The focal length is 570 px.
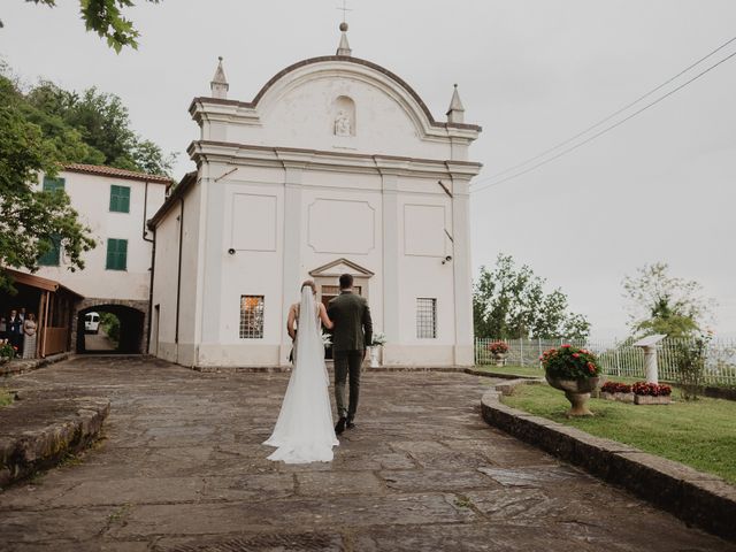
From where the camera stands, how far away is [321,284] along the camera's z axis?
18734 millimetres

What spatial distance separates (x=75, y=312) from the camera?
2566cm

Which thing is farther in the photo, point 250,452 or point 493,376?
point 493,376

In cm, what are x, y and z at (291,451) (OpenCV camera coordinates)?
(-69, 158, 517)

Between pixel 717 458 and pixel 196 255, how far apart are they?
1599 centimetres

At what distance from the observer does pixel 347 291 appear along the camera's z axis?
22.4 feet

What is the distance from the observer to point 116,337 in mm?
39781

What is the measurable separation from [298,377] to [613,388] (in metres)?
7.11

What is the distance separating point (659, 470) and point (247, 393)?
25.6 feet

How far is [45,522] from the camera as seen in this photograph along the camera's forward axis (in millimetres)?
3285

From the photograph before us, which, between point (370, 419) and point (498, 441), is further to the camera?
point (370, 419)

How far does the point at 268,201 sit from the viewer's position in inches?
733

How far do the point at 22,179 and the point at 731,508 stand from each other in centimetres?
1572

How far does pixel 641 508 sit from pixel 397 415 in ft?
13.9

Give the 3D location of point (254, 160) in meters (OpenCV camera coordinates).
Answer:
(-3.67, -3.74, 18.55)

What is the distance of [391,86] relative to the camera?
66.2 feet

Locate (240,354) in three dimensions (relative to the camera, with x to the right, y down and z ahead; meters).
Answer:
(-3.93, 2.43, 17.69)

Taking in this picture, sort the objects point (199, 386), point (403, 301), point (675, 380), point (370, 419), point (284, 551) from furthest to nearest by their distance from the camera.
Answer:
point (403, 301), point (675, 380), point (199, 386), point (370, 419), point (284, 551)

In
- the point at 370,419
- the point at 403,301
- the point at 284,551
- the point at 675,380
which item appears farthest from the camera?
the point at 403,301

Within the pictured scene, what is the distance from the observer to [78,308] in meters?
25.5

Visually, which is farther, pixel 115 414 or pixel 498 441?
pixel 115 414

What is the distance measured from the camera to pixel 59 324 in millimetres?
22938

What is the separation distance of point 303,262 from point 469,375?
6.37 meters
